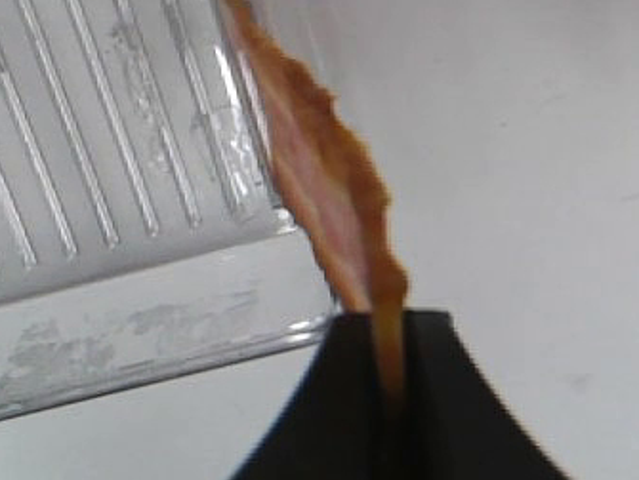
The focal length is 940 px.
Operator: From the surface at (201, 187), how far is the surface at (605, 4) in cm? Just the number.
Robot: 11.1
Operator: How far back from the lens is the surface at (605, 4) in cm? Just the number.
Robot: 21.9
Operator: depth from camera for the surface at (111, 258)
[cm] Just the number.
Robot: 25.2
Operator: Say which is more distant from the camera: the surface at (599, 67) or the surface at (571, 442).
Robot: surface at (571, 442)
